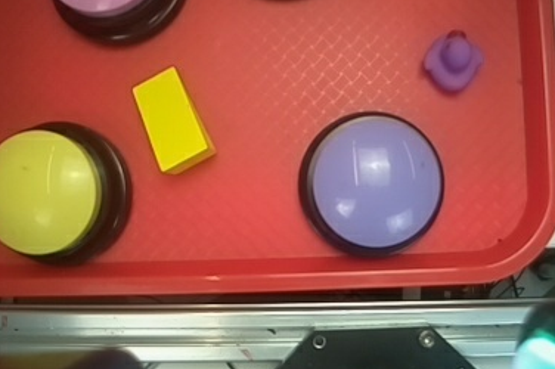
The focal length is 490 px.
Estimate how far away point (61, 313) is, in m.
0.286
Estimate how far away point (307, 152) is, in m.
0.291
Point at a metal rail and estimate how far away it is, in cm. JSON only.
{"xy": [231, 321], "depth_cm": 28.8}
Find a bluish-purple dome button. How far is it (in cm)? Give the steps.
Pixel: (372, 182)
Endpoints: (371, 114), (371, 256)
Apparent size = 256 - 114 = 142 px
Physical size ≈ 7.9 cm
Distance = focal length * physical size / apparent size = 490 * 7.9 / 142 = 27.3 cm
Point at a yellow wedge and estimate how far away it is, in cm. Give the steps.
Pixel: (173, 120)
Endpoints: (149, 78), (191, 168)
Apparent size = sqrt((191 - 149)^2 + (168 - 78)^2) = 99 px
Physical size ≈ 5.9 cm
Distance = focal length * physical size / apparent size = 490 * 5.9 / 99 = 29.2 cm
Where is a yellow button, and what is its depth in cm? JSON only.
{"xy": [42, 195], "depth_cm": 25.7}
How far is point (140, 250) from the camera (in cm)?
29.2
